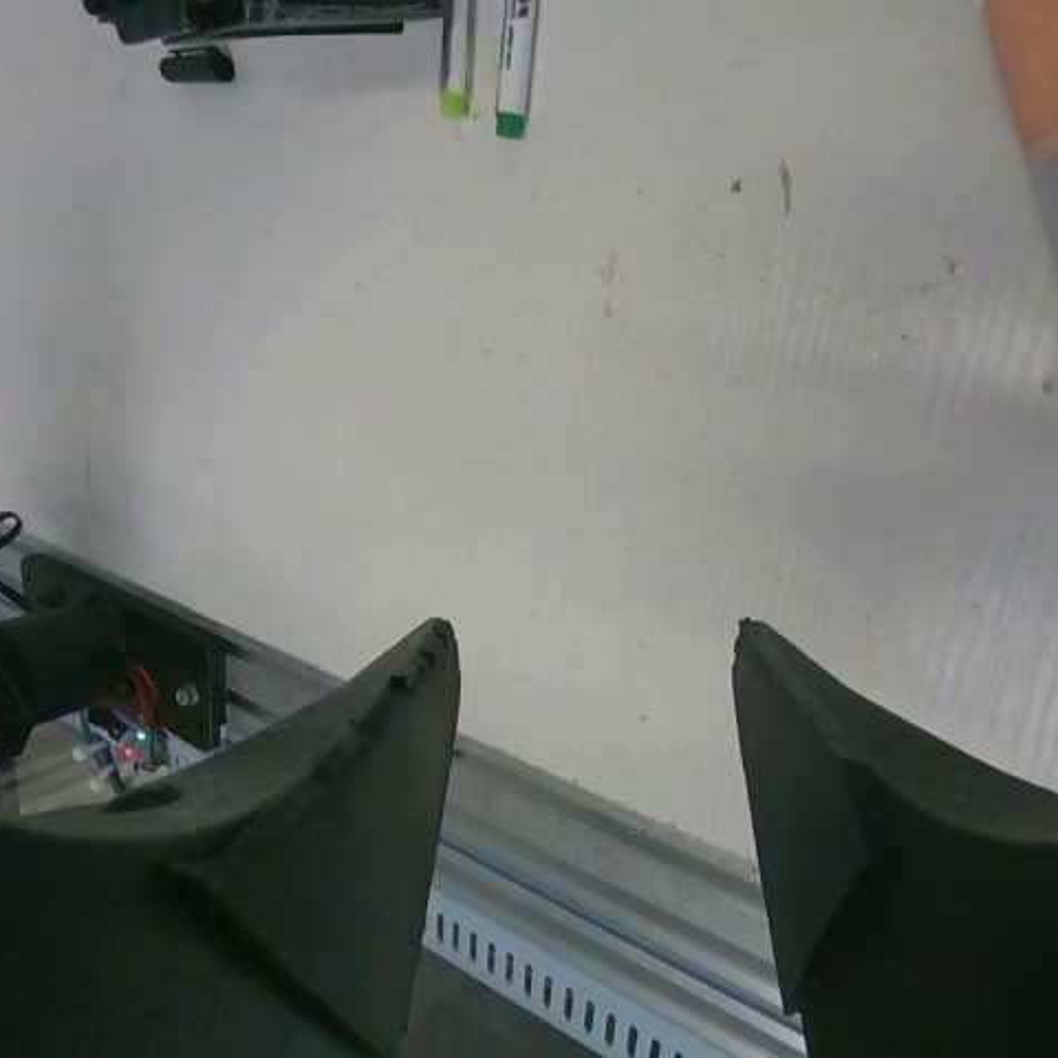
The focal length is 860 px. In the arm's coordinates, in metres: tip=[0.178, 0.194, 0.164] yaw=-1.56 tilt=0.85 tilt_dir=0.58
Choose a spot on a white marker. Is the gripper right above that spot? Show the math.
White marker: pixel (521, 76)
Where the gripper would land: (843, 513)
Offset right in the picture ≈ -0.116 m
Offset up in the picture ≈ 0.146 m
Picture right, in the arm's axes = (cos(yaw), sin(yaw)) = (cos(-1.56), sin(-1.56)) = (0.011, -1.000)
Picture up, in the arm's axes = (-sin(yaw), cos(yaw)) = (1.000, 0.011)
Move = offset right × picture right + offset up × picture up = -0.116 × (0.011, -1.000) + 0.146 × (1.000, 0.011) = (0.145, 0.118) m
Target = tip + move = (0.178, 0.194) + (0.145, 0.118) = (0.323, 0.312) m
Length of the move = √(0.145² + 0.118²) = 0.187 m
Lined up (within 0.02 m)? 0.187 ≥ 0.02, so no
